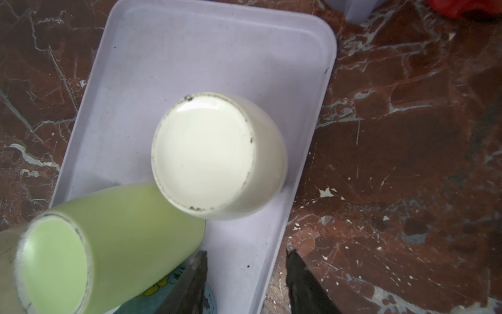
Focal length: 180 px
Which way in the image would the pale green ceramic mug at pixel (100, 246) need to slide to cover the white ceramic mug at pixel (220, 155), right or left? -> right
To crop this photo so the pale green ceramic mug at pixel (100, 246) is cut out but the white ceramic mug at pixel (220, 155) stays in, which side should be trimmed: right or left? -> left
